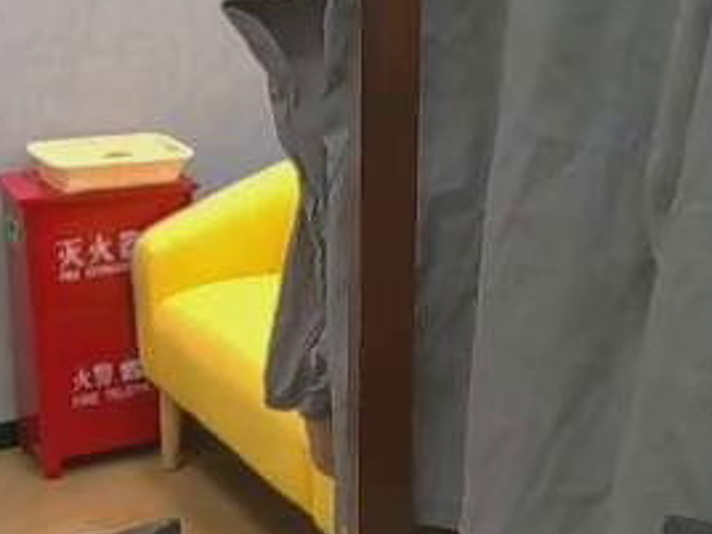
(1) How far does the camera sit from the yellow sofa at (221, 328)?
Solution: 172.4 centimetres.
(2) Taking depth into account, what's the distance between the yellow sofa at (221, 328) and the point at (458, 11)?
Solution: 119.4 centimetres.
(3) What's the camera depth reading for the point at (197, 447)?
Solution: 211.7 centimetres.
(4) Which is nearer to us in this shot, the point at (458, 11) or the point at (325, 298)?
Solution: The point at (458, 11).
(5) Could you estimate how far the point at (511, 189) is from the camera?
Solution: 54.9 centimetres.
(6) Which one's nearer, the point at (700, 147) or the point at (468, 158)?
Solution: The point at (700, 147).
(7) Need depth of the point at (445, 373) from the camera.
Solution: 64.1 centimetres.
